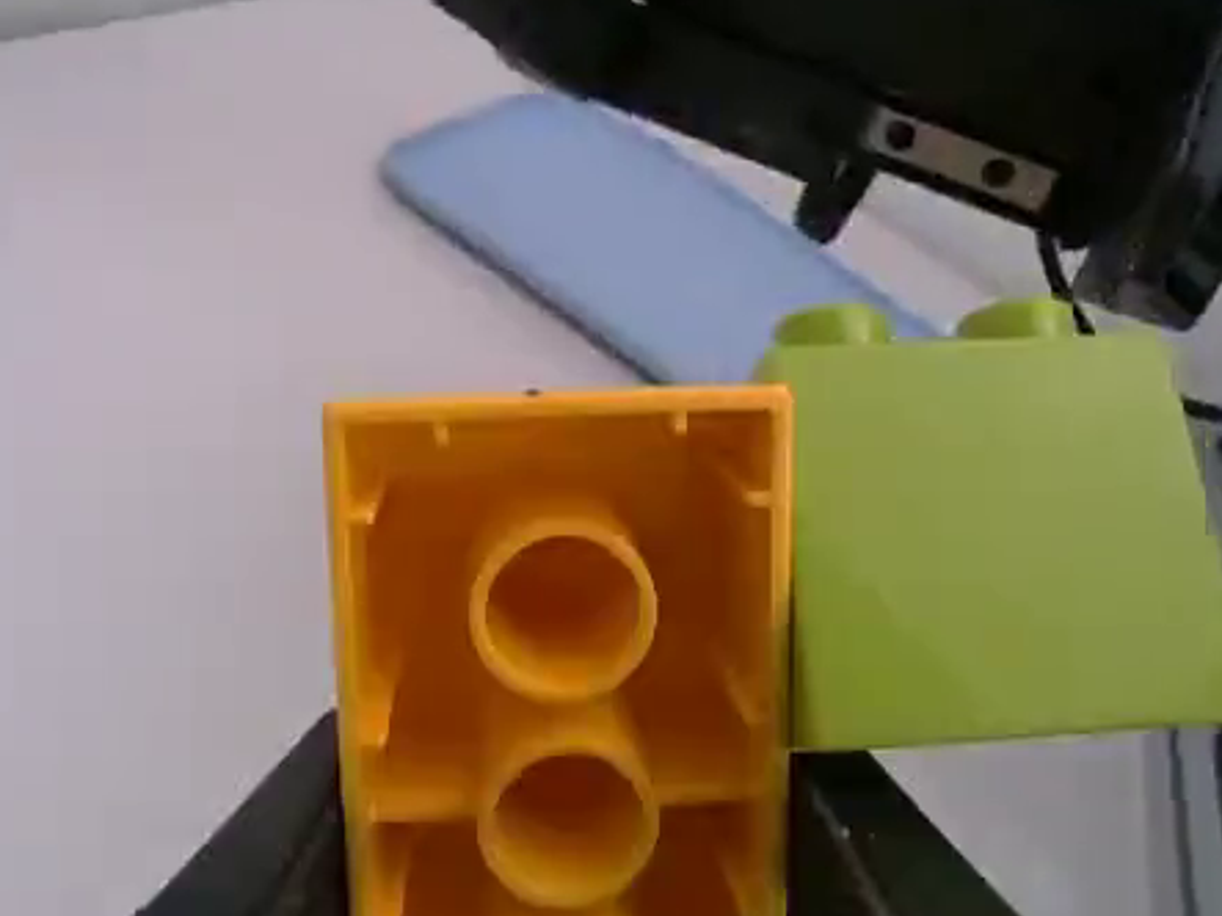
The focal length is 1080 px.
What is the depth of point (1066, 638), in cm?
7.5
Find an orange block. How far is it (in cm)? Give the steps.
Position in the image: (564, 564)
Opposite edges: (340, 703), (782, 703)
Apparent span = 782 - 340 = 442 px
True span: about 3.1 cm
Distance from the camera = focal length * true span / apparent span = 1080 * 3.1 / 442 = 7.6 cm
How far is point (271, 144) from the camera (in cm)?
58.0
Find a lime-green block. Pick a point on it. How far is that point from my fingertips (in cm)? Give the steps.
Where the fingertips would meet: at (572, 760), depth: about 9.5 cm
Lime-green block: at (1005, 550), depth: about 7.8 cm
Ahead = object depth - fingertip depth = 7.8 - 9.5 = -1.7 cm
Right of the fingertips: about 3.1 cm
Down from the fingertips: about -2.1 cm
Total distance = sqrt(ahead^2 + right^2 + down^2) = sqrt((-1.7)^2 + 3.1^2 + (-2.1)^2) = 4.1 cm
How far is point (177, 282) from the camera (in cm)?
46.4
